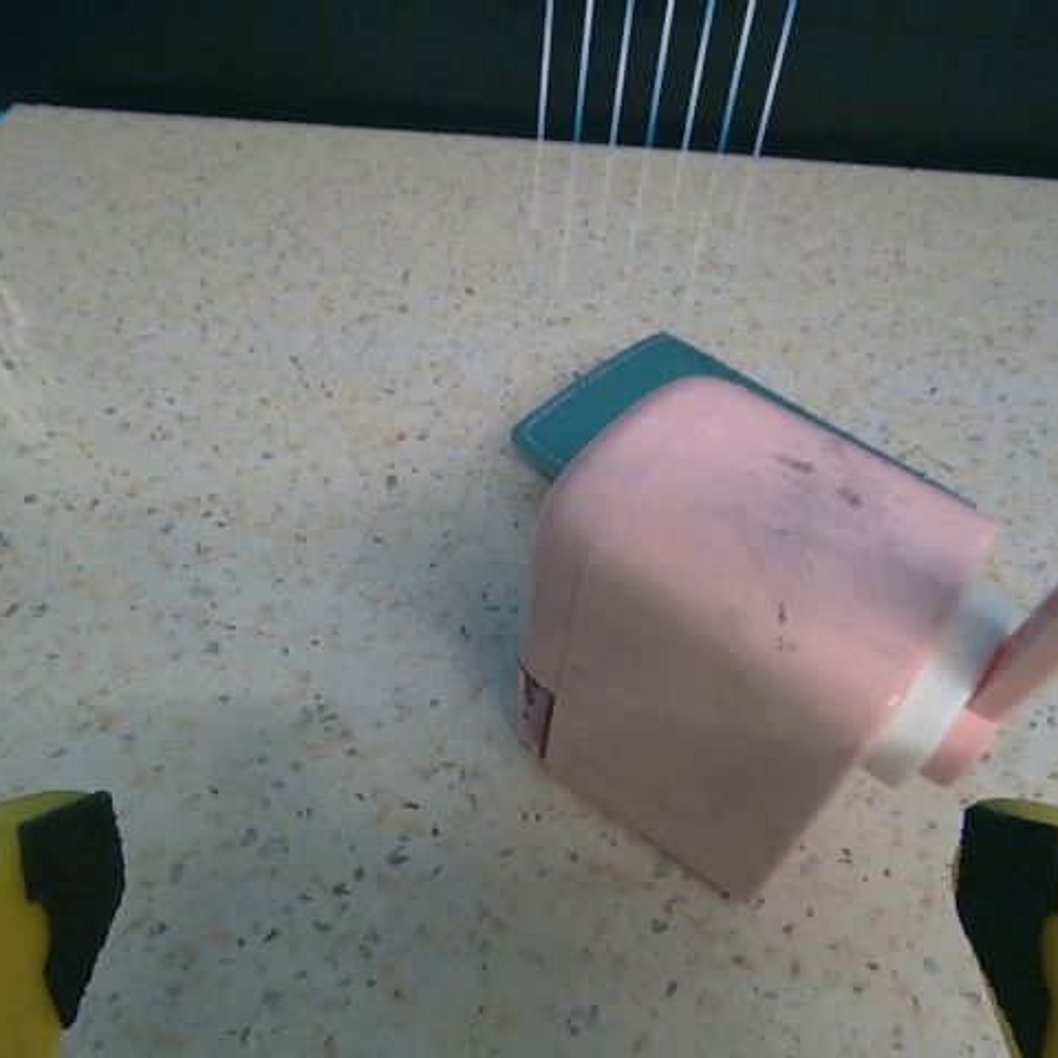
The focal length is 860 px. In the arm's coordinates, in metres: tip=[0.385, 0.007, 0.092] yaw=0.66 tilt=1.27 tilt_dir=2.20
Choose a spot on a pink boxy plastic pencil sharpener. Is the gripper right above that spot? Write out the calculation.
Pink boxy plastic pencil sharpener: pixel (739, 640)
Where the gripper would land: (497, 1050)
Error right in the picture ≈ 0.031 m
Error up in the picture ≈ 0.037 m
Picture right, in the arm's axes = (cos(yaw), sin(yaw)) = (cos(0.66), sin(0.66)) = (0.790, 0.613)
Picture up, in the arm's axes = (-sin(yaw), cos(yaw)) = (-0.613, 0.790)
Move = error right × picture right + error up × picture up = 0.031 × (0.790, 0.613) + 0.037 × (-0.613, 0.790) = (0.002, 0.048) m
New position = tip + move = (0.385, 0.007) + (0.002, 0.048) = (0.387, 0.055) m
Length of the move = √(0.002² + 0.048²) = 0.048 m
Lined up (within 0.02 m)? 0.048 ≥ 0.02, so no
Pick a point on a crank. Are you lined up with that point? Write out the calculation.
Crank: pixel (1048, 629)
Where the gripper would land: (497, 1050)
Error right in the picture ≈ 0.063 m
Error up in the picture ≈ 0.024 m
Picture right, in the arm's axes = (cos(yaw), sin(yaw)) = (cos(0.66), sin(0.66)) = (0.790, 0.613)
Picture up, in the arm's axes = (-sin(yaw), cos(yaw)) = (-0.613, 0.790)
Move = error right × picture right + error up × picture up = 0.063 × (0.790, 0.613) + 0.024 × (-0.613, 0.790) = (0.035, 0.058) m
New position = tip + move = (0.385, 0.007) + (0.035, 0.058) = (0.420, 0.065) m
Length of the move = √(0.035² + 0.058²) = 0.068 m
Lined up (within 0.02 m)? 0.068 ≥ 0.02, so no
